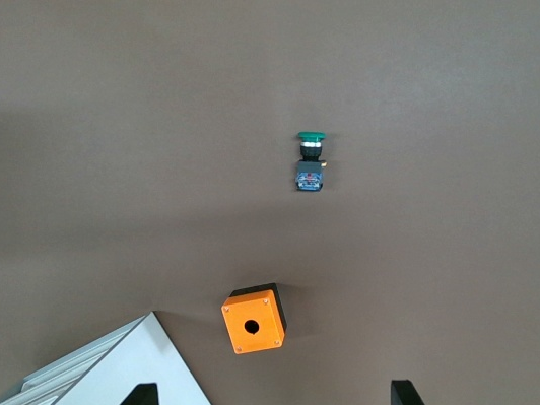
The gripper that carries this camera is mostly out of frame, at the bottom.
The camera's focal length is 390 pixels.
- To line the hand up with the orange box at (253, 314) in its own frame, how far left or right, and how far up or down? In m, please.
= 0.054 left, then 0.082 down
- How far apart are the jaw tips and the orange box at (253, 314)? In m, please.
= 0.397
